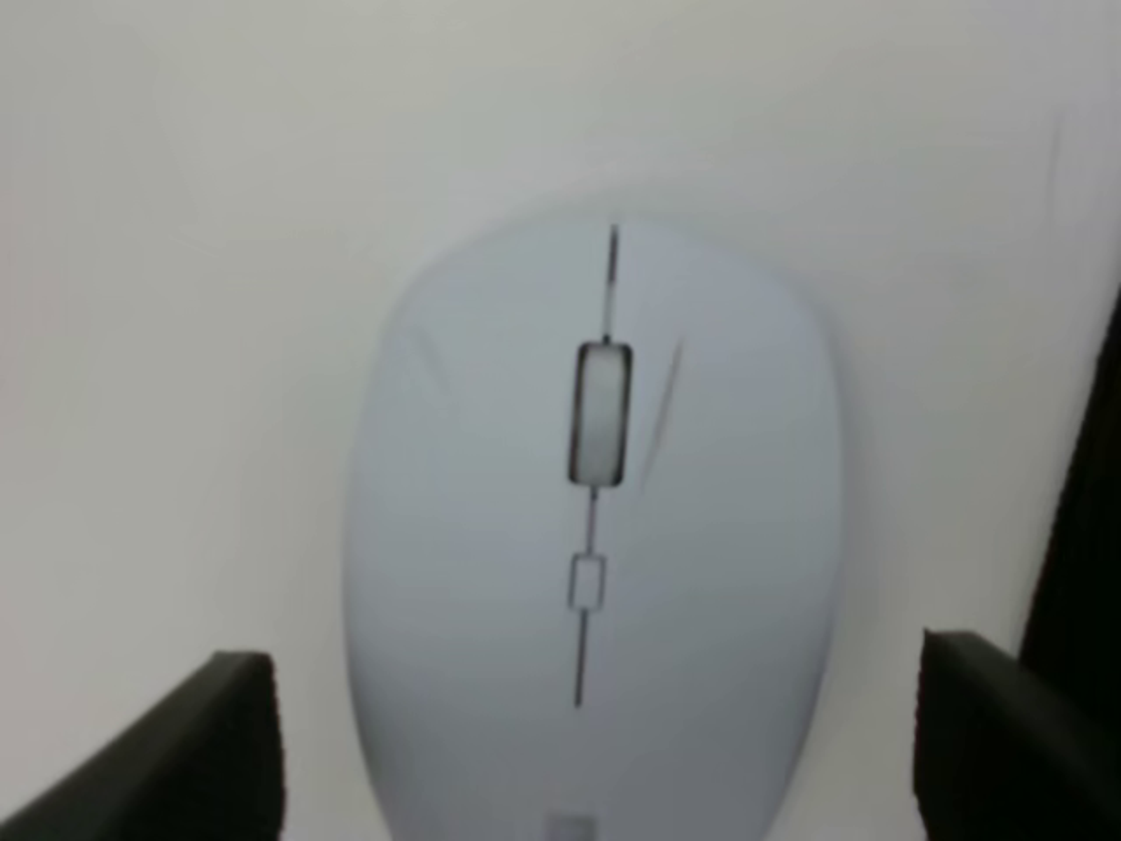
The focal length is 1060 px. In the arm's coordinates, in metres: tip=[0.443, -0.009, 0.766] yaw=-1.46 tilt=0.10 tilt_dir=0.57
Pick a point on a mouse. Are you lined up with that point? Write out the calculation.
Mouse: pixel (592, 542)
Going straight down, the gripper lands at: (585, 611)
Error right in the picture ≈ 0.001 m
Error up in the picture ≈ 0.009 m
Picture right, in the arm's axes = (cos(yaw), sin(yaw)) = (cos(-1.46), sin(-1.46)) = (0.111, -0.994)
Picture up, in the arm's axes = (-sin(yaw), cos(yaw)) = (0.994, 0.111)
Move = error right × picture right + error up × picture up = 0.001 × (0.111, -0.994) + 0.009 × (0.994, 0.111) = (0.009, 0.000) m
Goal = tip + move = (0.443, -0.009) + (0.009, 0.000) = (0.452, -0.009) m
Distance to move = √(0.009² + 0.000²) = 0.009 m
Lined up (within 0.02 m)? 0.009 < 0.02, so yes
